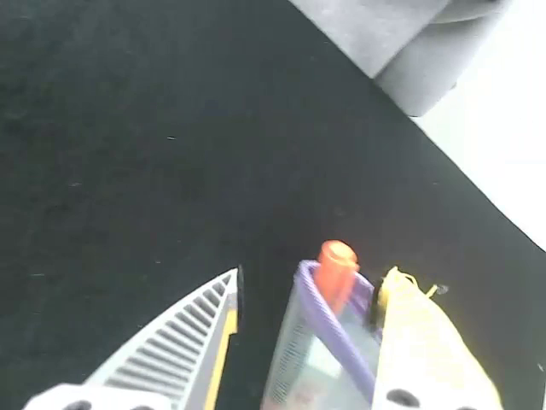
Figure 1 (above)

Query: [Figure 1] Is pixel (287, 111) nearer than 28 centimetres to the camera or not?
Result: No
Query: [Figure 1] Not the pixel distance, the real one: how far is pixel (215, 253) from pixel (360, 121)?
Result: 25.9 centimetres
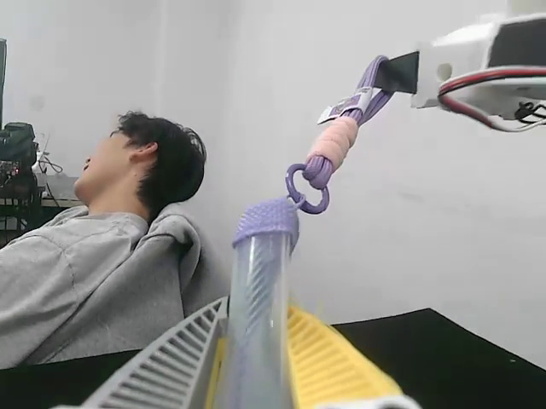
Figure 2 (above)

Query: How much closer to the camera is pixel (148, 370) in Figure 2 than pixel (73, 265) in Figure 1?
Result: 18.3 centimetres
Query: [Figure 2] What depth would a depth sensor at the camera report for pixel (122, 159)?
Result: 68.8 centimetres
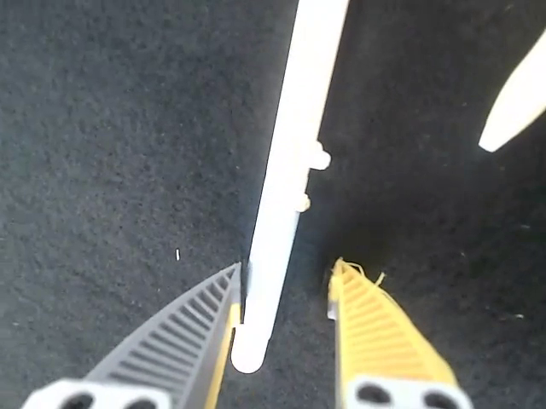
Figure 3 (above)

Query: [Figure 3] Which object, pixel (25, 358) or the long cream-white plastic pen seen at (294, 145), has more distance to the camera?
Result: Pixel (25, 358)
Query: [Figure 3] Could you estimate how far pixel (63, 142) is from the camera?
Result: 14.0 centimetres
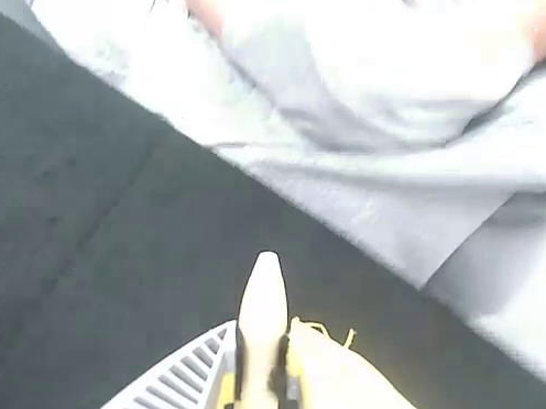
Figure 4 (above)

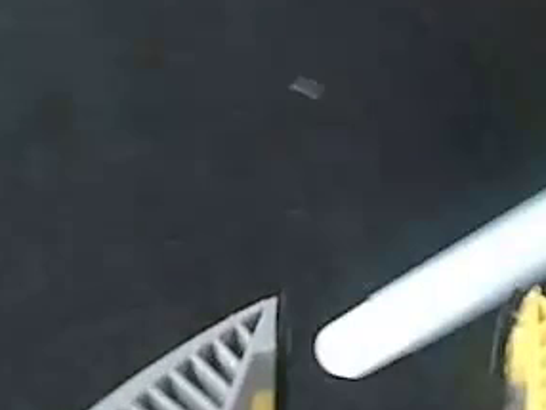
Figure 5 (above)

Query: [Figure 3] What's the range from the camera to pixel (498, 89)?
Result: 10.6 centimetres
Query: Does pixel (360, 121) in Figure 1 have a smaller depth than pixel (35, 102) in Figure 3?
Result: No
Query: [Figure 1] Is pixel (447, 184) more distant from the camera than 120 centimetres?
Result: No
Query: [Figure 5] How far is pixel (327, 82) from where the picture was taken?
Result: 19.1 centimetres
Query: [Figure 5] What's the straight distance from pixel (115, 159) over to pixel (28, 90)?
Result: 2.8 centimetres
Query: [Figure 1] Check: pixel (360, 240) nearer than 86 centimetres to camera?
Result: Yes
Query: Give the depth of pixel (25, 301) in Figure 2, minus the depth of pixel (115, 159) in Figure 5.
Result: 28.6 centimetres
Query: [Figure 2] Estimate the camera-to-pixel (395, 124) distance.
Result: 86.5 centimetres
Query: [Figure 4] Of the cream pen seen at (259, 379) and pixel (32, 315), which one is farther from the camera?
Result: Pixel (32, 315)
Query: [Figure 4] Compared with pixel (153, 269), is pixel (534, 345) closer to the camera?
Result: No
